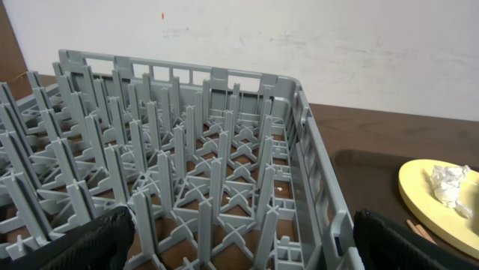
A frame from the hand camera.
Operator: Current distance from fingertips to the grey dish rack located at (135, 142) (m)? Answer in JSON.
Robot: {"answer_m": 0.236}
